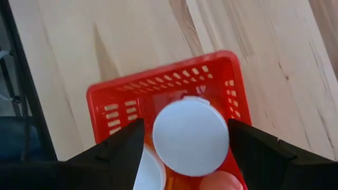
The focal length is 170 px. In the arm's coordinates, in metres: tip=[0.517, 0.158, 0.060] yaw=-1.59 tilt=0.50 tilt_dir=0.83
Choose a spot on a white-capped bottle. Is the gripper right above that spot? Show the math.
White-capped bottle: pixel (191, 134)
Where the gripper would land: (188, 124)
Error right in the picture ≈ 0.006 m
Error up in the picture ≈ -0.002 m
Picture right, in the arm's axes = (cos(yaw), sin(yaw)) = (cos(-1.59), sin(-1.59)) = (-0.019, -1.000)
Picture up, in the arm's axes = (-sin(yaw), cos(yaw)) = (1.000, -0.019)
Move = error right × picture right + error up × picture up = 0.006 × (-0.019, -1.000) + (-0.002) × (1.000, -0.019) = (-0.002, -0.006) m
Goal = tip + move = (0.517, 0.158) + (-0.002, -0.006) = (0.515, 0.152) m
Length of the move = √((-0.002)² + (-0.006)²) = 0.006 m
Lined up (within 0.02 m)? 0.006 < 0.02, so yes
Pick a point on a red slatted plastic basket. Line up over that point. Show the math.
Red slatted plastic basket: pixel (106, 100)
Where the gripper would land: (188, 124)
Error right in the picture ≈ -0.081 m
Error up in the picture ≈ 0.012 m
Picture right, in the arm's axes = (cos(yaw), sin(yaw)) = (cos(-1.59), sin(-1.59)) = (-0.019, -1.000)
Picture up, in the arm's axes = (-sin(yaw), cos(yaw)) = (1.000, -0.019)
Move = error right × picture right + error up × picture up = -0.081 × (-0.019, -1.000) + 0.012 × (1.000, -0.019) = (0.014, 0.081) m
Goal = tip + move = (0.517, 0.158) + (0.014, 0.081) = (0.531, 0.239) m
Length of the move = √(0.014² + 0.081²) = 0.082 m
Lined up before the move (within 0.02 m)? 0.082 ≥ 0.02, so no
